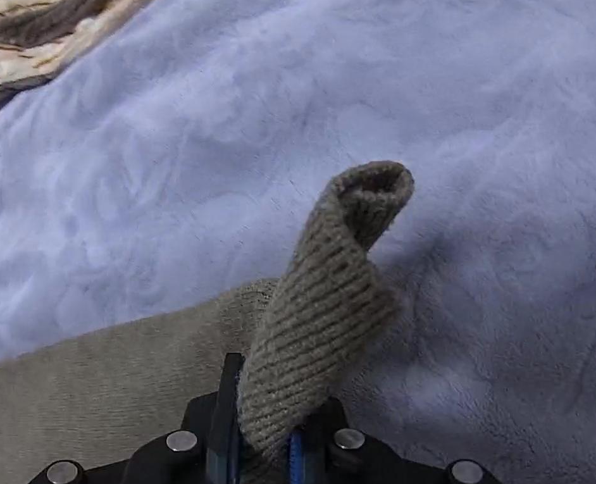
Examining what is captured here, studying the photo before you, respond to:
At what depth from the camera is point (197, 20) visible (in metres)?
0.17

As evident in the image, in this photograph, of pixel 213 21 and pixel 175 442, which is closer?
pixel 175 442

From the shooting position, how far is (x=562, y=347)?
8.6 centimetres

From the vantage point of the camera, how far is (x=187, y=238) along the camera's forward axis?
0.488 feet

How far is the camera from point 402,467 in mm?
68

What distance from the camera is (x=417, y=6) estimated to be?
0.12m

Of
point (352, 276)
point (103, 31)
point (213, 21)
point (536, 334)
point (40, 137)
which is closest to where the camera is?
point (352, 276)

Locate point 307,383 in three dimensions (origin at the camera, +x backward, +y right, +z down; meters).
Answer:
(-0.078, 0.002, 0.030)

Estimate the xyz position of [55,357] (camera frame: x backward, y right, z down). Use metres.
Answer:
(-0.160, -0.121, 0.057)

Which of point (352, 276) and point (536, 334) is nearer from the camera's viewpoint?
point (352, 276)

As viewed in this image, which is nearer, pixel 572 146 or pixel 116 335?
pixel 572 146

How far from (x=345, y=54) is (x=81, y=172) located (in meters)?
0.15

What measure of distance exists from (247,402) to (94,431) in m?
0.11

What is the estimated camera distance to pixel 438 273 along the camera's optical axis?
10.8 centimetres

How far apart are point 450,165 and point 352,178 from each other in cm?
4.7

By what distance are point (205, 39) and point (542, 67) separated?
5.73 inches

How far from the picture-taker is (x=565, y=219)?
91mm

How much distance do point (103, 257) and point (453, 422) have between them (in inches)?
6.22

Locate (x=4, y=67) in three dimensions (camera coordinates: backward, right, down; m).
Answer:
(-0.254, -0.264, -0.169)

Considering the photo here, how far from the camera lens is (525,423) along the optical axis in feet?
0.28

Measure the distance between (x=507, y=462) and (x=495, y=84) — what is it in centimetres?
11.3

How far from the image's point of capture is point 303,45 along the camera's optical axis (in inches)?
5.46

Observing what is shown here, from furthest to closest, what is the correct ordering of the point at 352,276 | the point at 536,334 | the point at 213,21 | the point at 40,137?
the point at 40,137 > the point at 213,21 > the point at 536,334 > the point at 352,276
